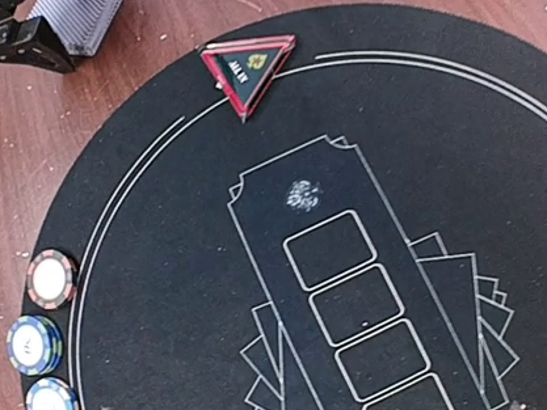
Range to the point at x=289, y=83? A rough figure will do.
Around 29 centimeters.

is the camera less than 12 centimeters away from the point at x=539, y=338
No.

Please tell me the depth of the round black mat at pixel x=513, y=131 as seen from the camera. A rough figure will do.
Around 26 centimeters.

